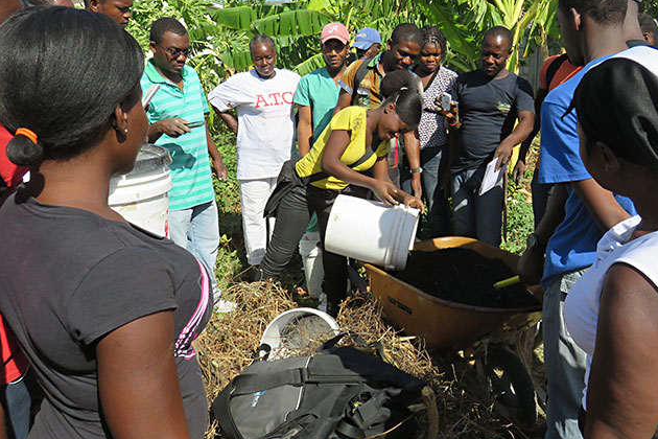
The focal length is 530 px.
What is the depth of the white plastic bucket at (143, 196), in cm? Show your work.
Opposite edges: (147, 143), (147, 230)
Real span ≈ 36.8 cm
Span in pixels = 230 − 143 = 87 px
Distance = focal length × real span ÷ span in pixels = 530 × 36.8 ÷ 87 = 224.2 cm
